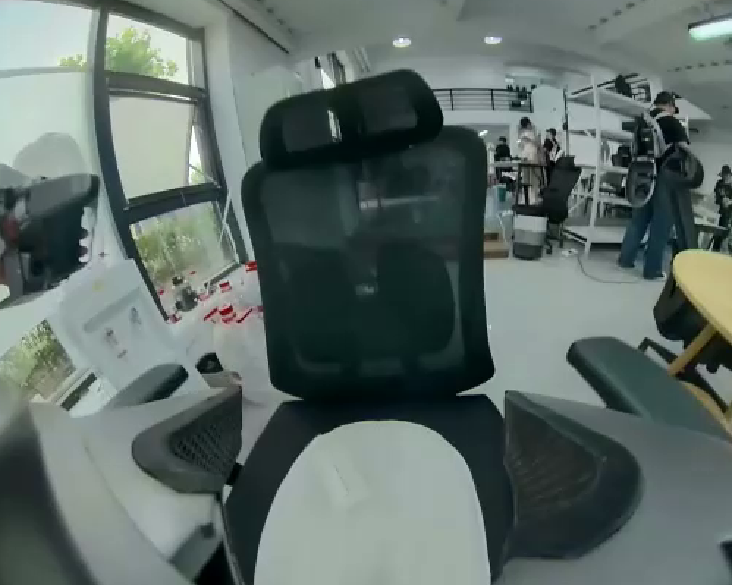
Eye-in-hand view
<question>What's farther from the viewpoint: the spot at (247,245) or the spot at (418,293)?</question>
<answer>It's the spot at (247,245).</answer>
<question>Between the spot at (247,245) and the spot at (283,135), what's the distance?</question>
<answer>Looks like 1.735 m.</answer>
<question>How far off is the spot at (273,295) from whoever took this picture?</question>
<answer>It's about 0.450 m away.</answer>
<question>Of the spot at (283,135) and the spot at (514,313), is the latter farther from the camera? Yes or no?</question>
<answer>Yes</answer>
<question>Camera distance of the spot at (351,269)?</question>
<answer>Its depth is about 0.418 m.</answer>
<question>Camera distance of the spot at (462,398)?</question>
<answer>Close to 0.424 m.</answer>
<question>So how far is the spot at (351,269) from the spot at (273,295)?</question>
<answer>Roughly 0.178 m.</answer>
